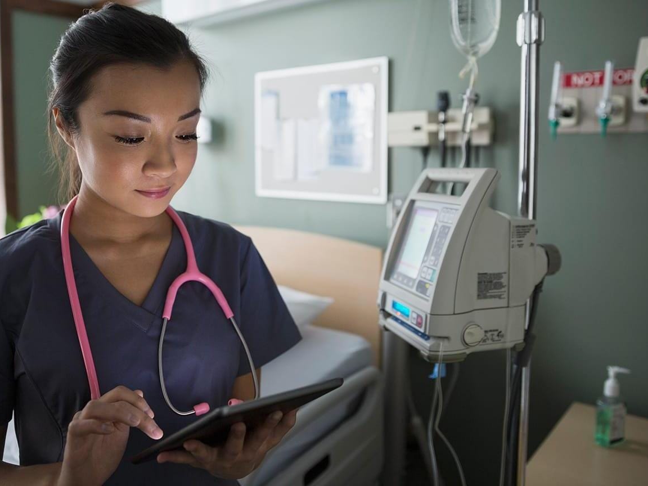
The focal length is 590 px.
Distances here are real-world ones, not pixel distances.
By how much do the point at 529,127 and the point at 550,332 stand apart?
852 mm

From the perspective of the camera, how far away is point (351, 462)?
1707 mm

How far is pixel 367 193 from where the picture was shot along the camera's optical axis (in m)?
2.17

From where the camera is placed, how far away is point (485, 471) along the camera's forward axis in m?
1.96

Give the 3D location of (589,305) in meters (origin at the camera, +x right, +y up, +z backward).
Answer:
(0.77, -0.18, -1.72)

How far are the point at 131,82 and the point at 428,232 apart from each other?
0.63m

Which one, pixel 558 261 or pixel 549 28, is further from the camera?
pixel 549 28

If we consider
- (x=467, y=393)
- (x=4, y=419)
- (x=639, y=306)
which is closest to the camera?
(x=4, y=419)

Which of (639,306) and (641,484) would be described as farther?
(639,306)

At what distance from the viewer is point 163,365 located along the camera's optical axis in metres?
0.92

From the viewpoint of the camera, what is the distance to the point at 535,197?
1.19 metres

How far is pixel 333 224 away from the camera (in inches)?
91.1

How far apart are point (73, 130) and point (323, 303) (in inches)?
48.6

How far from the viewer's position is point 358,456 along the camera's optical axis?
1744 mm

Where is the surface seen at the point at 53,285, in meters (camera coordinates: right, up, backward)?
(-0.42, -0.07, -0.90)

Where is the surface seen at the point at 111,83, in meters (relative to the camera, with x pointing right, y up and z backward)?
(-0.32, 0.24, -0.88)

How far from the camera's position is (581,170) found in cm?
169

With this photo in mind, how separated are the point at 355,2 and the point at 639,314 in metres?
1.41

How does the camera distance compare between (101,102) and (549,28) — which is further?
(549,28)

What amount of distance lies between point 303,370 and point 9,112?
7.39ft

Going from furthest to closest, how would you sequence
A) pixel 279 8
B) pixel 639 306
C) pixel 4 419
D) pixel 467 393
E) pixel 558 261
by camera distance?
pixel 279 8 > pixel 467 393 > pixel 639 306 > pixel 558 261 > pixel 4 419

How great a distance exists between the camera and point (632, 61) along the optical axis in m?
1.59

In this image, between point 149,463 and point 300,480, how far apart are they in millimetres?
638
